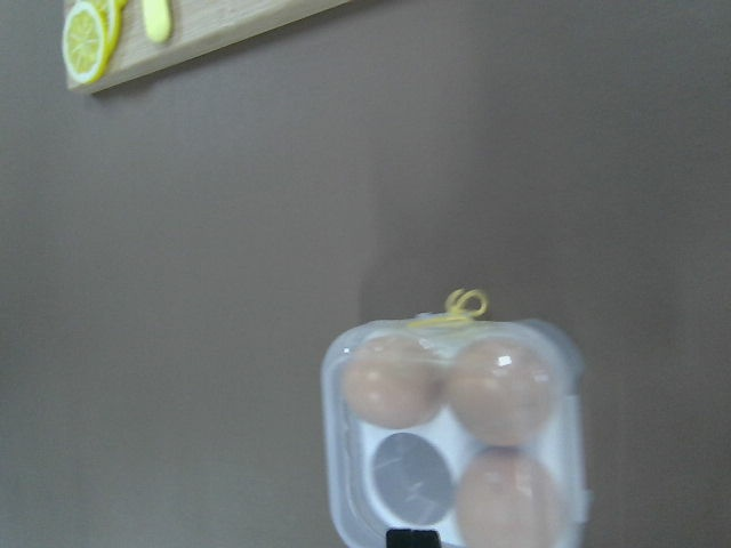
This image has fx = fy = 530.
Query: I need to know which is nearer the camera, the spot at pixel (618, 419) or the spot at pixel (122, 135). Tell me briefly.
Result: It looks like the spot at pixel (618, 419) is nearer.
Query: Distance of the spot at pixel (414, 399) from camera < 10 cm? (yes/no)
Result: No.
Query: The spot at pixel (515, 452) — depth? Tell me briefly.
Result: Somewhere near 20 cm.
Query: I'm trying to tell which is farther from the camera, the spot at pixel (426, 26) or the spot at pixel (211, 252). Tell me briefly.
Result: The spot at pixel (211, 252) is further away.
